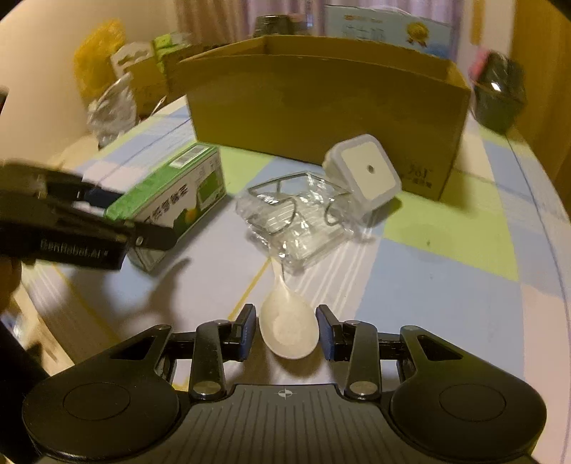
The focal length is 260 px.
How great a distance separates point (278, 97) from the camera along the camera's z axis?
25.2 cm

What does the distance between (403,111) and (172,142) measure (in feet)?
1.09

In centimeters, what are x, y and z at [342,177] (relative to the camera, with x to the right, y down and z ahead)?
(4.8, -5.7, 21.5)

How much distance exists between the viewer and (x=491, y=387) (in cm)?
4.5

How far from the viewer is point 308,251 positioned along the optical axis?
209mm

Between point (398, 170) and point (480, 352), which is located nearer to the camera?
point (480, 352)

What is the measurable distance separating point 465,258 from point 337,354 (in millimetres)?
179

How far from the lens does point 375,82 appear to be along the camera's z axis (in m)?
0.19

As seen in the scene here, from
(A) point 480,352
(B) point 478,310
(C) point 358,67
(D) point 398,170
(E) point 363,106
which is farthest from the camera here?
(D) point 398,170

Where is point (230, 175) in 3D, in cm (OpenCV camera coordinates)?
(-6.2, -7.9, 29.1)

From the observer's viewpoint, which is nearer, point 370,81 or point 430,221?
point 370,81

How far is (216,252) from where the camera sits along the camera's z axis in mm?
214

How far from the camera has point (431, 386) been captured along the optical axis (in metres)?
0.05

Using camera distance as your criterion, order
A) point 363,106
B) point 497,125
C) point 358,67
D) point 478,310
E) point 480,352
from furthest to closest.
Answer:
point 497,125, point 363,106, point 358,67, point 478,310, point 480,352

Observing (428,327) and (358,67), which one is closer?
(428,327)

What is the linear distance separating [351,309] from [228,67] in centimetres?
27.5

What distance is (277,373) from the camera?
14.8cm

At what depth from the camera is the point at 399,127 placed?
0.22m

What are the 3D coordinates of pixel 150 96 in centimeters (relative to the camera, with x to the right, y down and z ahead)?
(-64.8, -72.0, 102.2)

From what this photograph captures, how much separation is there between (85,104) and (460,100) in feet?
6.08

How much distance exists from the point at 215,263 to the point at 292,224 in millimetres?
70

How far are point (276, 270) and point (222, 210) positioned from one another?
9.6 cm

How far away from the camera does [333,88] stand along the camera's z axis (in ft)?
0.71
